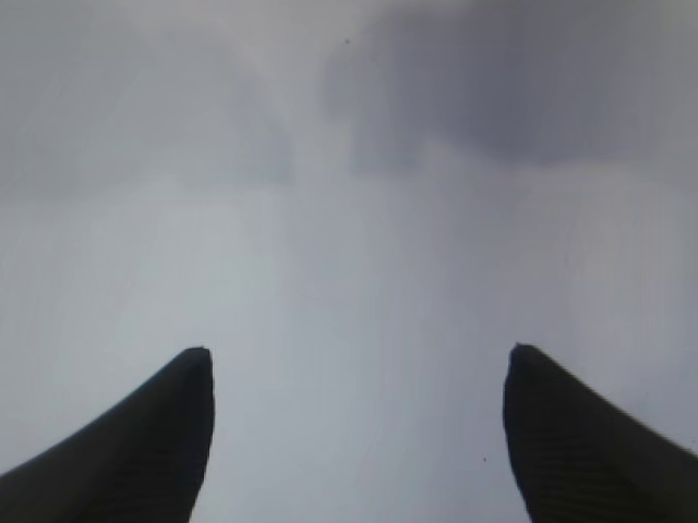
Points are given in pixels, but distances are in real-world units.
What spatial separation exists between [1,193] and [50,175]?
21 millimetres

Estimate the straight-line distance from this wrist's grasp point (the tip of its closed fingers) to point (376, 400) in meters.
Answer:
0.128

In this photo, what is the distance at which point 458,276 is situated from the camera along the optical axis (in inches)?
9.10

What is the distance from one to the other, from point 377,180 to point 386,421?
110mm

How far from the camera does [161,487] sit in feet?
0.302

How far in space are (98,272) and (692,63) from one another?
25.5cm

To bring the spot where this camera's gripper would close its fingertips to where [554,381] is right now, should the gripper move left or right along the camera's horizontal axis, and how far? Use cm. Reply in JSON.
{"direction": "right", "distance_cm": 3.5}

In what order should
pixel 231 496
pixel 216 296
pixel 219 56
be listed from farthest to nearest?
pixel 231 496 > pixel 216 296 > pixel 219 56

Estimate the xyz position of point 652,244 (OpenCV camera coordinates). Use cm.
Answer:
(13.1, 0.0, 23.3)

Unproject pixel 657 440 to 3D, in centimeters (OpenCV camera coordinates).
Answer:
(4.6, 3.0, 8.1)

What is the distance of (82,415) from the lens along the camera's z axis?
9.24 inches

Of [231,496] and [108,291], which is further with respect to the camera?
[231,496]

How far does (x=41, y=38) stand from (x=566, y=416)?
21.4 centimetres

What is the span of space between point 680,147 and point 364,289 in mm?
143

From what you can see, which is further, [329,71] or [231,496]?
[231,496]

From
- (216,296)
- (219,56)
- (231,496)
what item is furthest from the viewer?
(231,496)

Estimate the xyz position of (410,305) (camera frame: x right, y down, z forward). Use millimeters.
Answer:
(27, 27, 233)

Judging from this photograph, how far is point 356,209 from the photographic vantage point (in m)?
0.222

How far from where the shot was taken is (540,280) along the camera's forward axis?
0.767 ft

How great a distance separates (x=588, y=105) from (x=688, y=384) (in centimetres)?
13.8

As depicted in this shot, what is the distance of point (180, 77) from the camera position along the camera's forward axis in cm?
20.7

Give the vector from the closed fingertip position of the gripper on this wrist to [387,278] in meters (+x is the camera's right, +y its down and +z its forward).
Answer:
(0.014, -0.017, 0.109)

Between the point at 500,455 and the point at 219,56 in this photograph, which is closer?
the point at 219,56

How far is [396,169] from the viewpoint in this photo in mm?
219

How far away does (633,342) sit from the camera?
0.797 ft

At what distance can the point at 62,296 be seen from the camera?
0.731 feet

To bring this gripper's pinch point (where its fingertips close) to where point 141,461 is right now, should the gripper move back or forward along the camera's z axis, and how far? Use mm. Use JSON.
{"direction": "back", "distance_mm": 37}
